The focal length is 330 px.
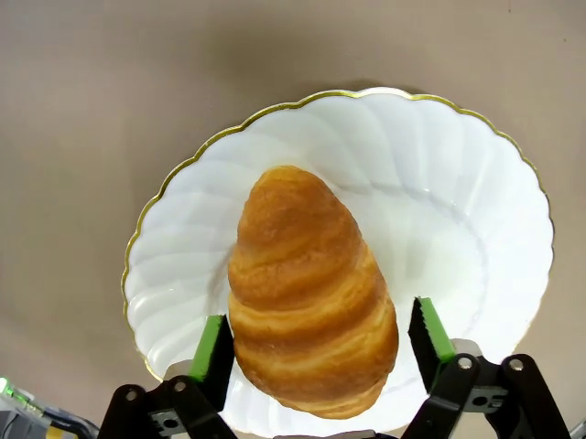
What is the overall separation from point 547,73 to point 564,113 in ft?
0.08

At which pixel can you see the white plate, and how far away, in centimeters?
(458,183), 12.3 centimeters

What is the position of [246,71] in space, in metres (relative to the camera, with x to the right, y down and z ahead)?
(-0.017, -0.054, 0.109)

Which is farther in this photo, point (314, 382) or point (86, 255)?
point (86, 255)

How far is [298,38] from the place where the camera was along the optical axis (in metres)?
0.10

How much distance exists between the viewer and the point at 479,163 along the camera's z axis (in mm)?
117

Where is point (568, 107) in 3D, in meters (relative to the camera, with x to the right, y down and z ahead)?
(0.136, -0.058, 0.116)

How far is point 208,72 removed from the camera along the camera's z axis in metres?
0.11

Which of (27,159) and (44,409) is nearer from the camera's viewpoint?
(27,159)

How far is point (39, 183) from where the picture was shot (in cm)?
12.2

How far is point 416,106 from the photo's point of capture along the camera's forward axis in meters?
0.10

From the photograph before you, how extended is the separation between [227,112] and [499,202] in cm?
11.9

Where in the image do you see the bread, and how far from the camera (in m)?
[307,284], 0.098 m

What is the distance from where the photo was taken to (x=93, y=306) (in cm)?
15.7

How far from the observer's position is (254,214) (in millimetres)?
100

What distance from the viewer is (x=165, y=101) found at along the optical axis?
0.368 ft

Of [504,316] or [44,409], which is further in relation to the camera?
[44,409]

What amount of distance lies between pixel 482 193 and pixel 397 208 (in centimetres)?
3.8

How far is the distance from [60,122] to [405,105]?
0.14 m
